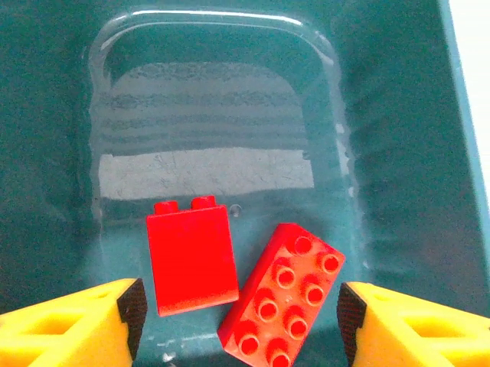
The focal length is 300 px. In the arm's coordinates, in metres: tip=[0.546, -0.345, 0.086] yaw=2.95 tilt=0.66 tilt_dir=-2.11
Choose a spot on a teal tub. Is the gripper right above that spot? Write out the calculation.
Teal tub: at (318, 115)
Going straight down, the gripper lands at: (225, 283)
Offset right in the image ≈ 0.058 m
Offset up in the image ≈ 0.087 m
Image right, in the arm's axes = (cos(yaw), sin(yaw)) = (cos(2.95), sin(2.95)) = (-0.982, 0.190)
Image up, in the arm's axes = (-sin(yaw), cos(yaw)) = (-0.190, -0.982)
Move = offset right * image right + offset up * image up = 0.058 * (-0.982, 0.190) + 0.087 * (-0.190, -0.982) = (-0.073, -0.074) m
Target = tip + move = (0.546, -0.345) + (-0.073, -0.074) = (0.473, -0.419) m
Distance to move = sqrt((-0.073)^2 + (-0.074)^2) = 0.104 m
Lined up (within 0.02 m)? 0.104 >= 0.02, so no
